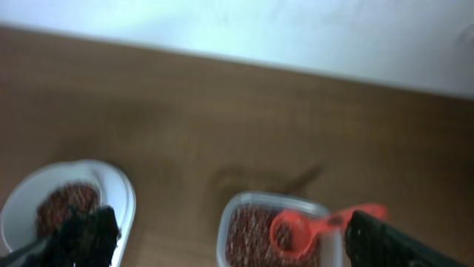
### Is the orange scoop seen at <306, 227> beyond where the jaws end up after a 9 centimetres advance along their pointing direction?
yes

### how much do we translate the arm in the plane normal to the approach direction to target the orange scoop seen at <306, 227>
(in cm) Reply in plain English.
The gripper is lined up with the orange scoop seen at <306, 227> once it moves 10.3 centimetres right and 19.7 centimetres down.

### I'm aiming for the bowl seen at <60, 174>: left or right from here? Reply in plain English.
Relative to the end effector, the bowl seen at <60, 174> falls on the left.

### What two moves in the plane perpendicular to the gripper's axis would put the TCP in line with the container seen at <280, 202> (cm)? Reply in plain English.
Aligning the claw with the container seen at <280, 202> in the end effector's frame takes 6.5 centimetres right and 16.8 centimetres down.

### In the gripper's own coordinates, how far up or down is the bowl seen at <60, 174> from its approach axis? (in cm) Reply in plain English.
The up/down offset of the bowl seen at <60, 174> from the tool axis, in gripper coordinates, is 13.1 centimetres down.

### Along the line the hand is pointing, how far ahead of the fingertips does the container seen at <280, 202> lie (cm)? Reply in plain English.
Counting only the direction the gripper points, the container seen at <280, 202> is ahead of the jaw tips by 20.6 centimetres.

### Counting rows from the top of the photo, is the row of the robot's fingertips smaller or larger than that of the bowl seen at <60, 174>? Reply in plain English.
The row number is larger for the robot's fingertips.

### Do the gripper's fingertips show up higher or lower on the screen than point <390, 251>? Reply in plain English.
In the image, the gripper's fingertips appear higher than point <390, 251>.

